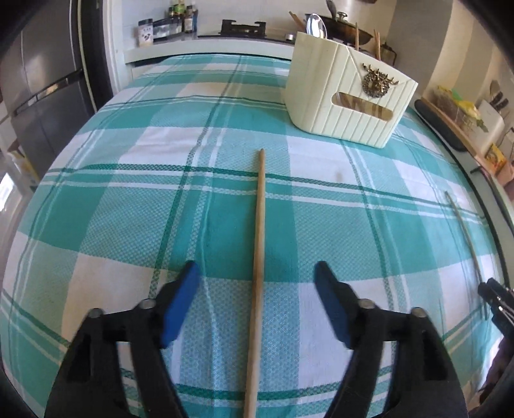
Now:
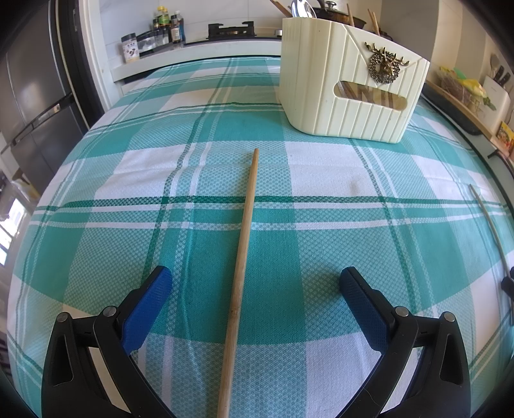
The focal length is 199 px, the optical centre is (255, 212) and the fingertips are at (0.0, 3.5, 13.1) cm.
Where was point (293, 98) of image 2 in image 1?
[297, 102]
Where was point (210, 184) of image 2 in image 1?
[226, 160]
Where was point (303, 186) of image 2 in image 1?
[299, 170]
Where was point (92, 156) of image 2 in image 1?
[111, 128]
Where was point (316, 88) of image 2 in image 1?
[317, 96]
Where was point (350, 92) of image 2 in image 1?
[345, 102]
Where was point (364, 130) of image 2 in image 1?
[353, 133]
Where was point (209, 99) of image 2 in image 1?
[222, 91]
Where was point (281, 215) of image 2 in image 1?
[281, 189]
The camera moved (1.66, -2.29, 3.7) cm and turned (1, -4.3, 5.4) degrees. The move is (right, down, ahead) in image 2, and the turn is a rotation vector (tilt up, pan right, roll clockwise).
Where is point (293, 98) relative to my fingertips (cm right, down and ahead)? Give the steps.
Match in image 1: (297, 102)
Lens distortion: too large to triangulate
Estimated depth ≈ 18.4 cm
Right of the camera ≈ 4.1 cm
Down from the camera ≈ -12.2 cm
Offset = (right, down, depth) − fingertips = (4.1, -12.2, 18.4) − (0.0, 3.5, 13.1) = (4.1, -15.7, 5.3) cm
Between the fingers? no
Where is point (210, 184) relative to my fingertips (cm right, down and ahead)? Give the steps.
Match in image 1: (226, 160)
Lens distortion: small
Corrected for the turn = (226, 160) rotated by (-1, 4.3, -5.4) degrees = (237, 166)
Shift in x = 237 − 210 = 27 px
Pixels from centre = 237 − 255 = -18 px
Depth = (focal length × move right − pixels from centre × move ahead) ÷ shift = (199 × 1.66 − (-18) × 3.7) ÷ 27 = (330.34 − (-66.6)) ÷ 27 = 396.94 ÷ 27 = 14.7 cm
Right of the camera = (x − centre x) × depth ÷ focal length = (210 − 255) × 14.7 ÷ 199 = -3.3 cm
Down from the camera = (y − centre y) × depth ÷ focal length = (184 − 212) × 14.7 ÷ 199 = -2.1 cm
Offset = (right, down, depth) − fingertips = (-3.3, -2.1, 14.7) − (0.0, 3.5, 13.1) = (-3.3, -5.6, 1.6) cm
Between the fingers? no
